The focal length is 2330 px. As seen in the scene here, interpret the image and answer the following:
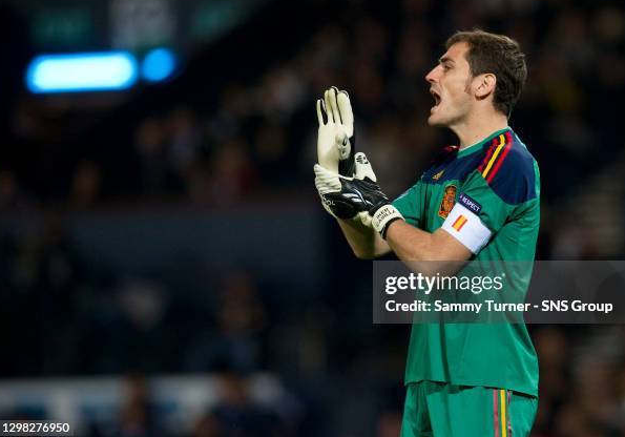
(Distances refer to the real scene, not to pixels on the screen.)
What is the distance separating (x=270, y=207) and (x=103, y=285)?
2.00 metres

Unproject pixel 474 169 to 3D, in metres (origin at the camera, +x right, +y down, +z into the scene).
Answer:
(0.63, -0.19, 9.06)

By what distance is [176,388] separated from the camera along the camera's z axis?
2094 cm

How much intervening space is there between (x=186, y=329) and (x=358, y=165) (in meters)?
12.7

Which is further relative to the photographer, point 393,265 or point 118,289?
point 118,289

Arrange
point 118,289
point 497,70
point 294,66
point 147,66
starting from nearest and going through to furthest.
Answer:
point 497,70, point 118,289, point 294,66, point 147,66

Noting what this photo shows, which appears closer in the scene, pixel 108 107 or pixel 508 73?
pixel 508 73

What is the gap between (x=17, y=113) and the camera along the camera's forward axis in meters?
34.1

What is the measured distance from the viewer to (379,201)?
937 cm

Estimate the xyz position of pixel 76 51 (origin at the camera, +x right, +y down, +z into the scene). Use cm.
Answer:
(-419, -296, 4135)

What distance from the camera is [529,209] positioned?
9015 mm

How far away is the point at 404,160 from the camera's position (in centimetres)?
2209

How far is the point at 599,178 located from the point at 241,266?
492 cm

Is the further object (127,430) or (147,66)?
(147,66)

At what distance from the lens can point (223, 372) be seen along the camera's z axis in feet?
65.4

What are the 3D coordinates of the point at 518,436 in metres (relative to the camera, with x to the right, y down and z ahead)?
(0.77, 0.81, 8.69)

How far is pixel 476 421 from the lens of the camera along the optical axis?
8656 mm

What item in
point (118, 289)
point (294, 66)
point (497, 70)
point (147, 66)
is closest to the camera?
point (497, 70)

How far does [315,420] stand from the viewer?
772 inches

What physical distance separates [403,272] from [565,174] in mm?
6906

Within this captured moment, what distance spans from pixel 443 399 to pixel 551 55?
1475cm

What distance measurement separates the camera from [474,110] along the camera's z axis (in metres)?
9.37

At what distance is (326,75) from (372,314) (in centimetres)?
566
